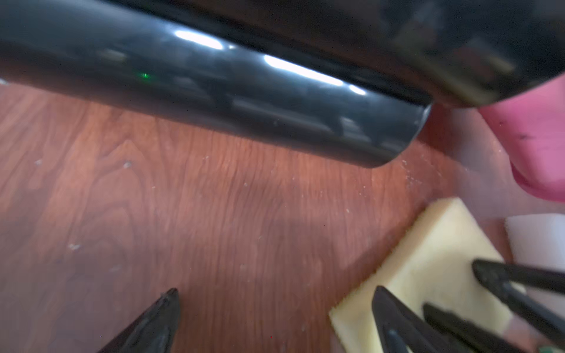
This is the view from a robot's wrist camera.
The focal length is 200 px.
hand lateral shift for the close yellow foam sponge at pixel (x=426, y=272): 8.8 centimetres to the right.
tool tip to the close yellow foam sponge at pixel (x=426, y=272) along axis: 1.9 centimetres.
